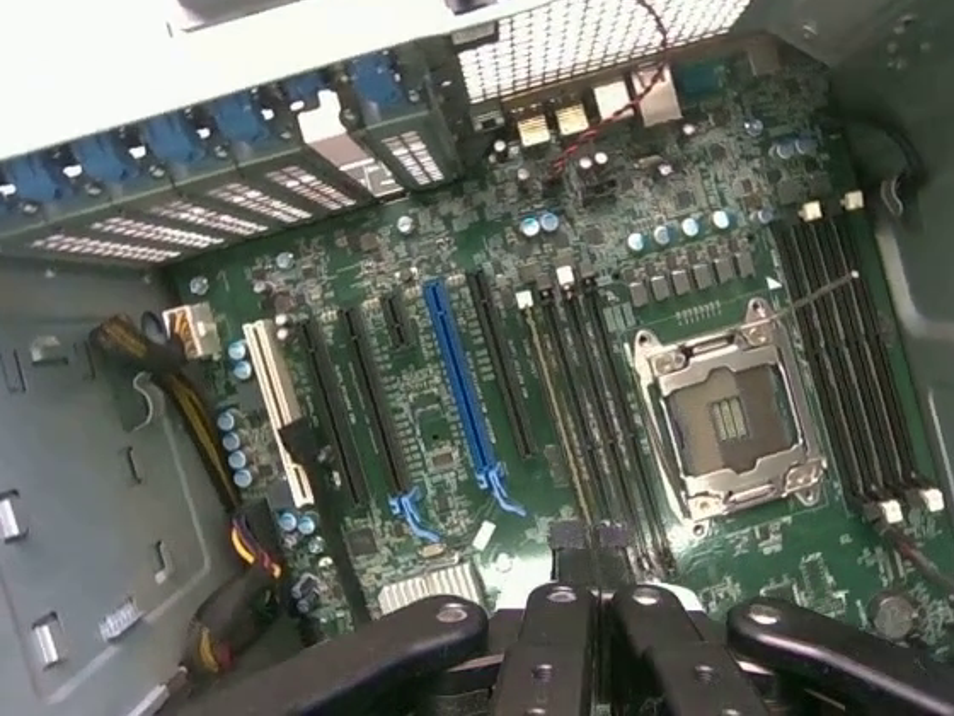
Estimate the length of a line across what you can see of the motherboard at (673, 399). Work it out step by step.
Physical span ≈ 30.5 cm
Opposite edges: (276, 519), (896, 333)
Apparent span = sqrt((896 - 276)^2 + (519 - 333)^2) = 647 px
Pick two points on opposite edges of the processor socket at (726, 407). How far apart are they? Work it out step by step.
Physical span ≈ 8.2 cm
Opposite edges: (707, 336), (752, 504)
Apparent span = sqrt((752 - 707)^2 + (504 - 336)^2) = 174 px
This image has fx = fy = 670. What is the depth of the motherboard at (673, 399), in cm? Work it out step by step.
Depth = focal length * physical span / apparent span = 670 * 30.5 / 647 = 31.6 cm
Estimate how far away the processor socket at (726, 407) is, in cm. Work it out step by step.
Depth = focal length * physical span / apparent span = 670 * 8.2 / 174 = 31.6 cm
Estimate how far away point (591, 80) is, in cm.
28.5
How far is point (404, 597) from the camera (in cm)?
30.8
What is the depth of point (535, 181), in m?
0.32
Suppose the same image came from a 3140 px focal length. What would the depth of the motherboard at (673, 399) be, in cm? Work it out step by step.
Depth = focal length * physical span / apparent span = 3140 * 30.5 / 647 = 148.0 cm
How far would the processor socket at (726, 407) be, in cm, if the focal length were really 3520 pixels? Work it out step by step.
Depth = focal length * physical span / apparent span = 3520 * 8.2 / 174 = 165.9 cm
